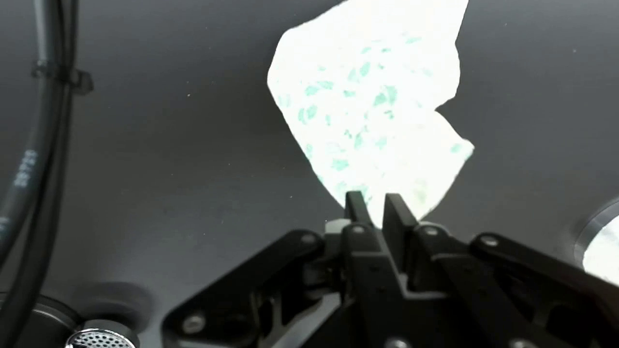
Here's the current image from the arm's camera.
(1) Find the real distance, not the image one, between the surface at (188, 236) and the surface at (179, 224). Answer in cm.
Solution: Roughly 2.0 centimeters.
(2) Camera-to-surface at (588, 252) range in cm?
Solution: 47.7 centimeters.
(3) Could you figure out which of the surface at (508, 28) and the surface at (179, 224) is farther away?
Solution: It would be the surface at (179, 224).
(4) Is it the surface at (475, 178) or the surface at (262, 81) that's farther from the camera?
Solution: The surface at (475, 178) is the farther one.
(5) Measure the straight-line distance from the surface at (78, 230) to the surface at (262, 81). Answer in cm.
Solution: About 28.9 centimeters apart.
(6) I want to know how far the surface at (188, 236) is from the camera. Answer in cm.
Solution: I'd estimate 44.1 centimeters.
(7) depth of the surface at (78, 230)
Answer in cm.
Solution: It's 42.5 centimeters away.
